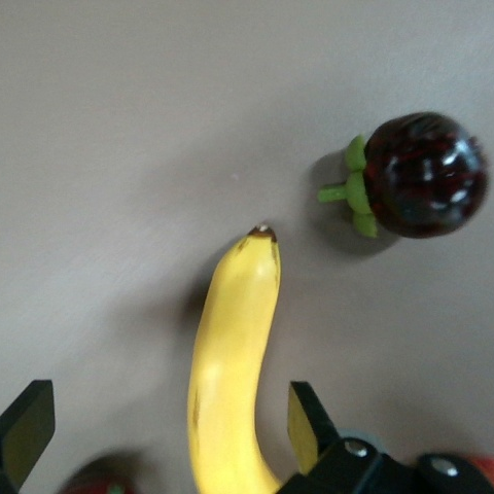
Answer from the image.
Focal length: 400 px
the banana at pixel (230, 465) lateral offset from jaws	0.028 m to the right
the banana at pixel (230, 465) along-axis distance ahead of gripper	0.034 m
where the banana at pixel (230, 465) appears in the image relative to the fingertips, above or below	below
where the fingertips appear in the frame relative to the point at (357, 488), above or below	above
